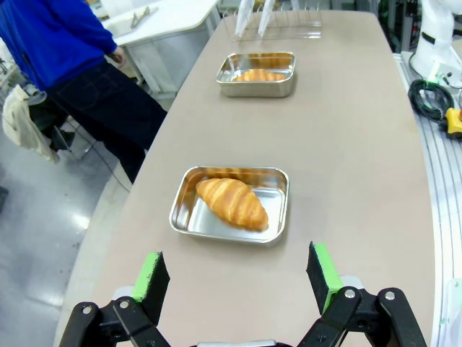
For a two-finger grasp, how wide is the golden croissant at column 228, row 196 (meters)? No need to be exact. about 0.07 m
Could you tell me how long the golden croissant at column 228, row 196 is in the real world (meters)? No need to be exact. about 0.12 m
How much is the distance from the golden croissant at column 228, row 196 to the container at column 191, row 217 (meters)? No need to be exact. about 0.09 m
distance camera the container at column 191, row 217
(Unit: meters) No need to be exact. about 0.47 m
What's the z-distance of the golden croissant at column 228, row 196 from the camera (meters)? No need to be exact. about 0.42 m
